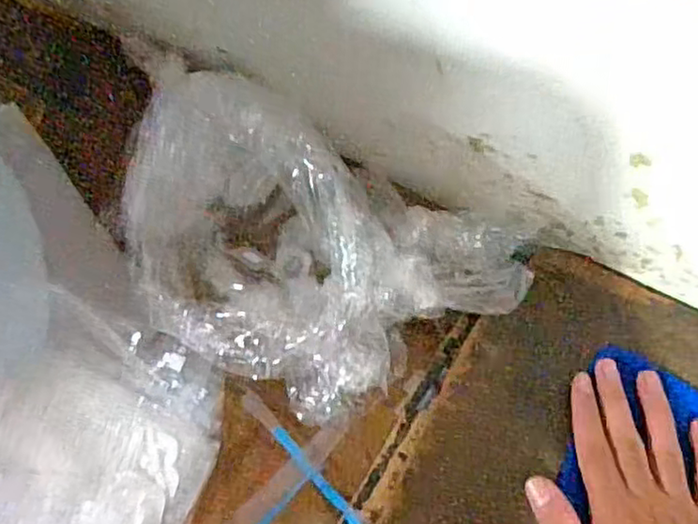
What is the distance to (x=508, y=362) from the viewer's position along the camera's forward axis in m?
0.45

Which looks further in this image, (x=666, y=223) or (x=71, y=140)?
(x=71, y=140)

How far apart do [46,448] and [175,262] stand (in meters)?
0.14

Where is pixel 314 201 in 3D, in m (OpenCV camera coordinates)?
(-0.024, -0.042, 0.463)

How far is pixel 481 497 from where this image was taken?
41.6 cm

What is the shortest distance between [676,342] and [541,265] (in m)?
0.11

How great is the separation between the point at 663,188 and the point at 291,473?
0.30 meters

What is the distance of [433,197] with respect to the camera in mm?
498

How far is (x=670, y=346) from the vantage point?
46.6cm

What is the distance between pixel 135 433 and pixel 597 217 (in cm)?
33.8

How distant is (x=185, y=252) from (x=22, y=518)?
0.19 meters

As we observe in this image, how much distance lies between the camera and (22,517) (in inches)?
16.20

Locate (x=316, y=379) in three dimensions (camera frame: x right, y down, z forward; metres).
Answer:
(-0.022, 0.081, 0.457)

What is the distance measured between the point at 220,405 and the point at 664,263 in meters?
0.32

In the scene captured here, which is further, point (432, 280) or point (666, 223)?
point (432, 280)

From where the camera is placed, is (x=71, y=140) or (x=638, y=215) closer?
(x=638, y=215)

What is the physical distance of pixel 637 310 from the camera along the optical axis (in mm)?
474

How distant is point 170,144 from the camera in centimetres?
43.6

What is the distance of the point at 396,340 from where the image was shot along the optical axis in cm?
46.8

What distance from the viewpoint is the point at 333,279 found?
1.525 ft

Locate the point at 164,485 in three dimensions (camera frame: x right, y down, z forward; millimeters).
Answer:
(-118, 143, 427)
